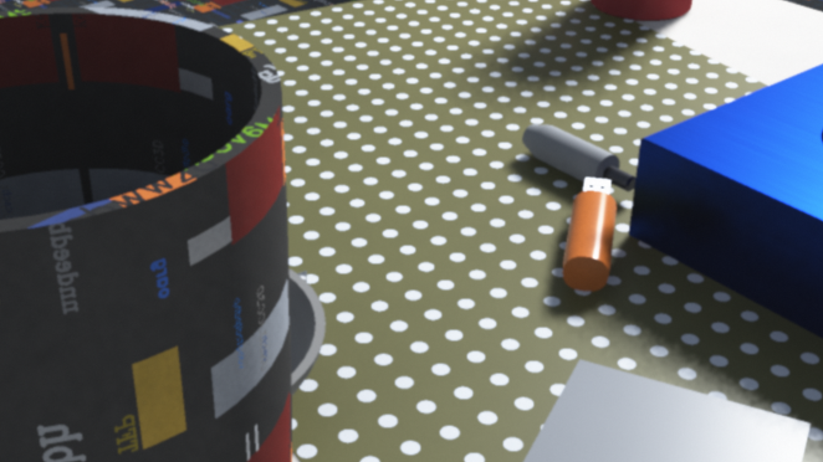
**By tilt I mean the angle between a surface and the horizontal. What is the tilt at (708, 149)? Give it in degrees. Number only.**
0

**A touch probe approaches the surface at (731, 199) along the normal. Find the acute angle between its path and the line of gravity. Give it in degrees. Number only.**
90

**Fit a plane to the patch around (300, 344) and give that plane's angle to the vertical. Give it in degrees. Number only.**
36

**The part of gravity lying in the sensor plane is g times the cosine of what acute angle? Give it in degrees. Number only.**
31

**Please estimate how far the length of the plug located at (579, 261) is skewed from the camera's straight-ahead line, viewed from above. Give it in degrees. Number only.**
11

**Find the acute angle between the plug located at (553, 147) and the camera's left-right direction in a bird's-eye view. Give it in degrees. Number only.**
50

